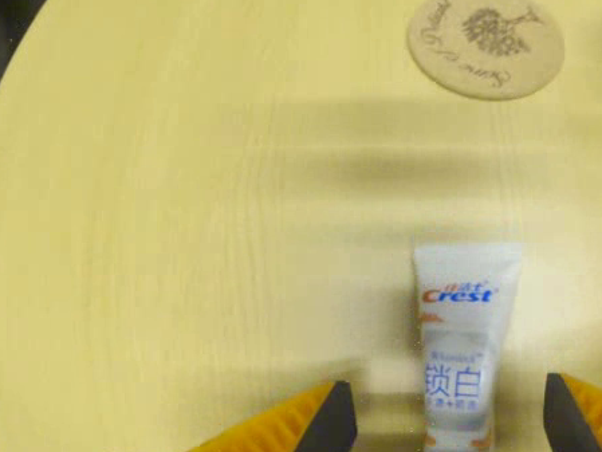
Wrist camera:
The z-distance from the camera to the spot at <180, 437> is 154 mm.
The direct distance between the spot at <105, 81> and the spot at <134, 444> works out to 203 mm.
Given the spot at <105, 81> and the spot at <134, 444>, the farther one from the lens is the spot at <105, 81>.
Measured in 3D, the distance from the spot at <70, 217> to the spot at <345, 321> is 145 mm.
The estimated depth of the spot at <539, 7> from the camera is 160 mm.
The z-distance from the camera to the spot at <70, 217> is 191 mm.
